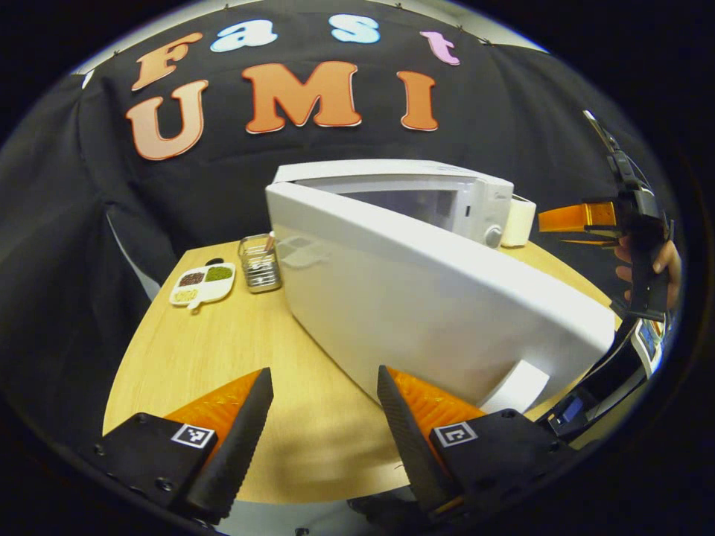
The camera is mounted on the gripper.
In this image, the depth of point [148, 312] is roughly 36.4 centimetres.
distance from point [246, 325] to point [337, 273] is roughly 26.9 centimetres
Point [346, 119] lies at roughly 61.9 centimetres from the camera.
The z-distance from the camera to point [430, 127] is 70.3 centimetres.
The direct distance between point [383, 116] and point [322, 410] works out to 88.0 centimetres.
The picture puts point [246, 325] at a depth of 37.2 centimetres.
